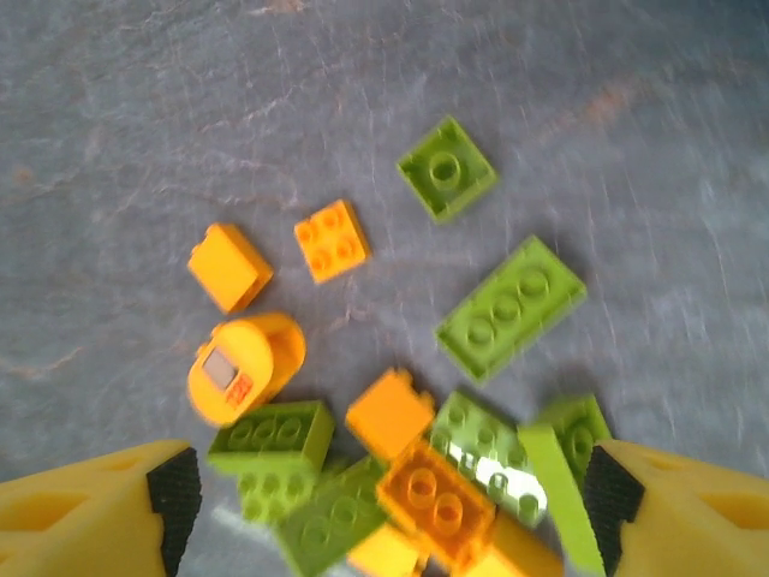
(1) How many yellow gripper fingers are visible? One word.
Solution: Two
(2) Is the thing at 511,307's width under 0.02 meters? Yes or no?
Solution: No
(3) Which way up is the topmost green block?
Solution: It is upside down, with its hollow side facing up.
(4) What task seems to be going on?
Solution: Picking up toy building blocks
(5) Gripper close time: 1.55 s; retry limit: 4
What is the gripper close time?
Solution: The gripper close time is 1.55 s.
